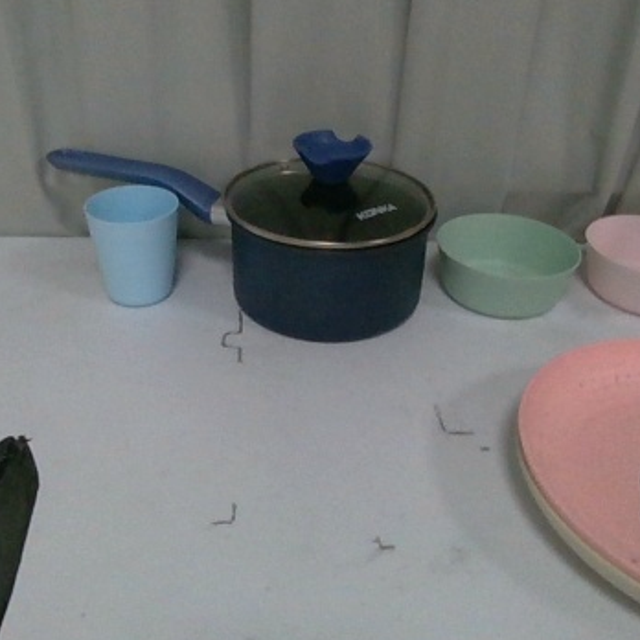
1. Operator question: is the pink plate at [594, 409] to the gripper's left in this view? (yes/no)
No.
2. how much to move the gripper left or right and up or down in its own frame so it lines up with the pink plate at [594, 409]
Right by 21.6 cm, down by 24.1 cm.
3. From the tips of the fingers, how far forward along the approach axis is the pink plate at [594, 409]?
Around 30.2 cm.
